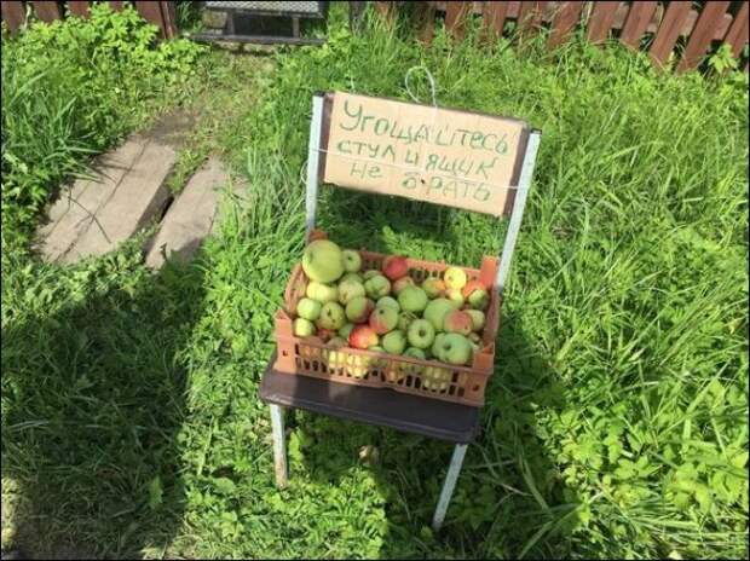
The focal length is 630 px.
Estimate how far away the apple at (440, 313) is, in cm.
203.9
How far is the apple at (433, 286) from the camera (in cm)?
217.2
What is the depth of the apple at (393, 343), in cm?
195.9
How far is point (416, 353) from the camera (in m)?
1.95
